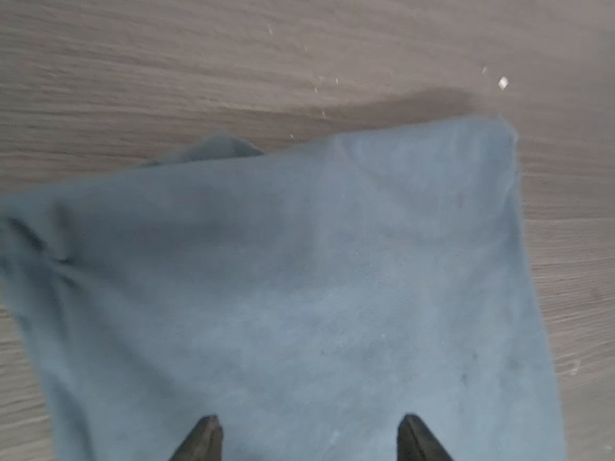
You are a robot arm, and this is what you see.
how far between the spot at pixel [566, 450] and the grey wood-grain desk seen at [61, 43]
(in inches) Roughly is fine. Digits only. 15
Find the depth of the grey wood-grain desk seen at [61, 43]. (in inches) Roughly is fine. Digits only. 6
I'd like to know which is nearer the camera: the spot at pixel [546, 120] or the spot at pixel [484, 167]. spot at pixel [484, 167]
